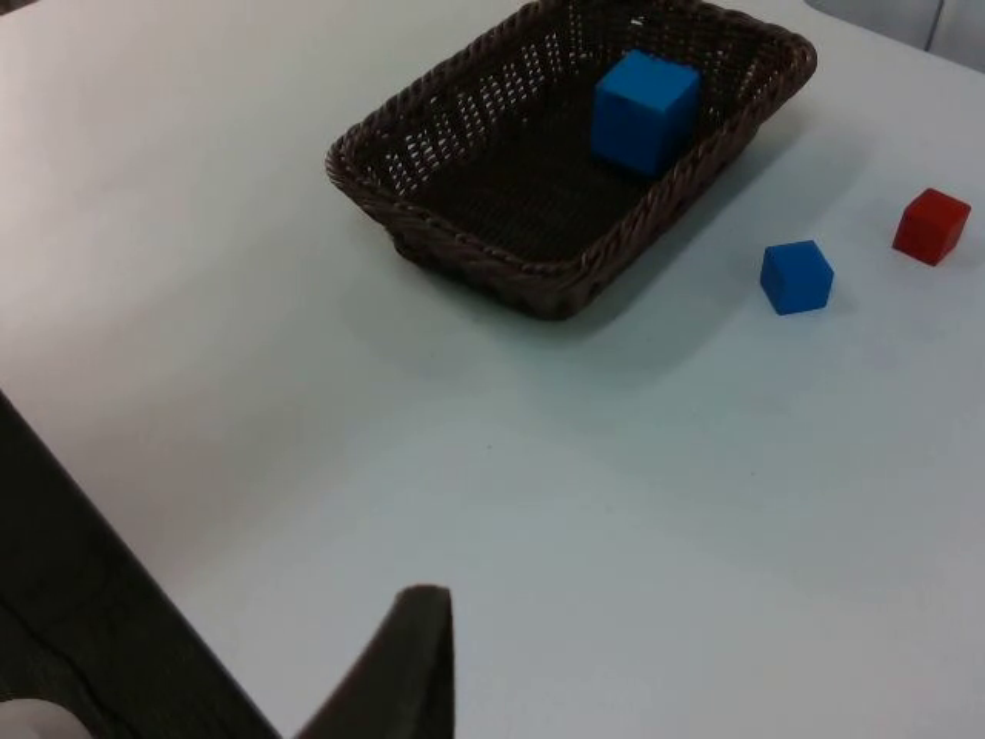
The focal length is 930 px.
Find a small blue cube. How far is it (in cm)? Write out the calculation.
Location: (644, 116)
Opposite edges: (626, 166), (660, 61)
Apparent span = √((660 − 626)² + (166 − 61)²) = 110 px
Real span ≈ 6.8 cm
Depth = focal length × real span / apparent span = 930 × 6.8 / 110 = 57.5 cm
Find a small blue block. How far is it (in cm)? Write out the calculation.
Location: (798, 276)
Opposite edges: (761, 283), (833, 271)
Apparent span = √((833 − 761)² + (283 − 271)²) = 73 px
Real span ≈ 4.2 cm
Depth = focal length × real span / apparent span = 930 × 4.2 / 73 = 53.5 cm
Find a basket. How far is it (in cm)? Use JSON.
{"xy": [473, 165], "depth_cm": 64.5}
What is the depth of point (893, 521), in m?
0.455
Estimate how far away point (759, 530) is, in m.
0.455
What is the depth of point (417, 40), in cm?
77.7
